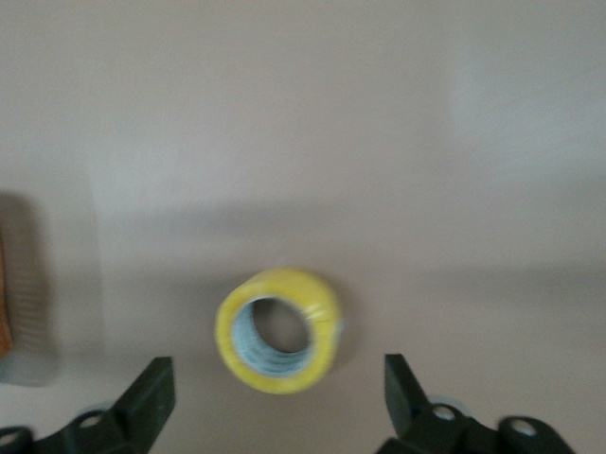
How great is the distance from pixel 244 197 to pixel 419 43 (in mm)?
213

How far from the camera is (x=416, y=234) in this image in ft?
1.112

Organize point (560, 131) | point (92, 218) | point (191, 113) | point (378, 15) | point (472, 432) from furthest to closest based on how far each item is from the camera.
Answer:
point (92, 218) → point (191, 113) → point (378, 15) → point (560, 131) → point (472, 432)

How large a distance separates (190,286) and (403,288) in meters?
0.219

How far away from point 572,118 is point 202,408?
458 millimetres

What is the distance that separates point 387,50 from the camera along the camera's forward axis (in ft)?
1.069

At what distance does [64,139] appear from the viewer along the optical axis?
39.5 cm

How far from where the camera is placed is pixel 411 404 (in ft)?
0.376

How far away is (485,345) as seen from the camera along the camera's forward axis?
337 millimetres

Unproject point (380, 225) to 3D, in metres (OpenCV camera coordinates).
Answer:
(0.070, -0.003, 0.345)

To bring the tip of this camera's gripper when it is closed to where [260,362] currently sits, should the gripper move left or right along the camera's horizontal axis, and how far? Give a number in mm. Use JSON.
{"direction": "left", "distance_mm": 31}

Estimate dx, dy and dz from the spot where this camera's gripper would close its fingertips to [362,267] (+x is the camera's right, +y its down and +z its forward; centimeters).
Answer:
(6.5, -2.2, 19.0)

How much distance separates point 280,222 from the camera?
36.5 centimetres

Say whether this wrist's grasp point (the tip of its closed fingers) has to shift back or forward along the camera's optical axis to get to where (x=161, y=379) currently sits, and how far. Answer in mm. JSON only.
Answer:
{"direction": "back", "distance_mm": 27}

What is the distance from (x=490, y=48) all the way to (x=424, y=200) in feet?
0.453

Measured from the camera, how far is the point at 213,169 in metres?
0.367

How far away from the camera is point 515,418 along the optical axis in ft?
0.336

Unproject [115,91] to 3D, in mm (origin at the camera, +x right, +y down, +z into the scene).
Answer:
(-198, -143, 378)

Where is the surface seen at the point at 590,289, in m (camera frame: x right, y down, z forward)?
(0.246, 0.053, 0.314)

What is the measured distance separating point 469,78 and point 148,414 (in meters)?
0.334

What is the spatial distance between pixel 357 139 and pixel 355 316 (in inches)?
6.70

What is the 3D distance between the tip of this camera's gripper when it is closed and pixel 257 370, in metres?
0.188

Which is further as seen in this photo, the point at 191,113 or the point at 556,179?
the point at 191,113

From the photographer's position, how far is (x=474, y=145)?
0.319 metres

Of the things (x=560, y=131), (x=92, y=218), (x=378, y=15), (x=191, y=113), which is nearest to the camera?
(x=560, y=131)

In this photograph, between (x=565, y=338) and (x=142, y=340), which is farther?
(x=142, y=340)

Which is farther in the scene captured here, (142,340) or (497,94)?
(142,340)
